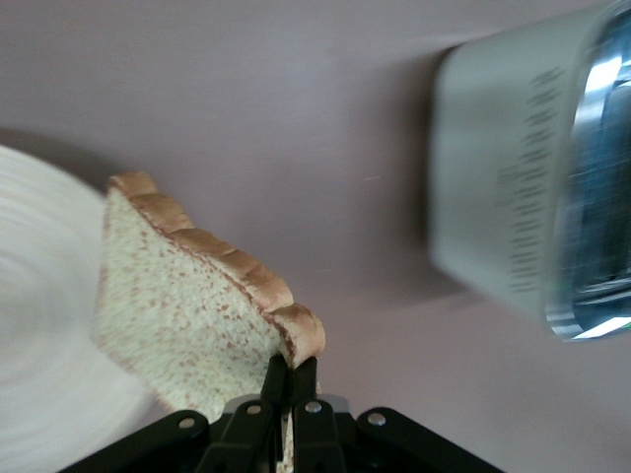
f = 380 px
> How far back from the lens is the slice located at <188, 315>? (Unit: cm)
It's 17.2 cm away.
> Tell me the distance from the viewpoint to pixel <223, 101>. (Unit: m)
Looks like 0.326 m.
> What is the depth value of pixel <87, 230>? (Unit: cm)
That's 29.4 cm.
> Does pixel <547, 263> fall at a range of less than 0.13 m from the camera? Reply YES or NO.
NO
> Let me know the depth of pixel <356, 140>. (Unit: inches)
It's roughly 14.8 in from the lens.
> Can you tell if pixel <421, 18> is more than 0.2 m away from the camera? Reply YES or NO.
YES
